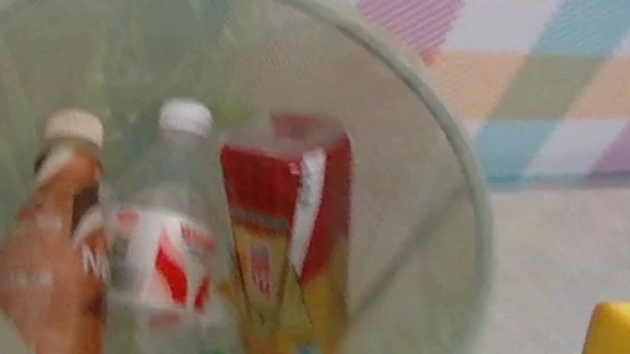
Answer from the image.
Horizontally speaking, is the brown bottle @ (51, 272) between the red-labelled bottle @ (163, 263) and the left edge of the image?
Yes.
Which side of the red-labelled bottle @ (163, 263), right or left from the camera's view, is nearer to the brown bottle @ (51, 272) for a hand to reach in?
Left.
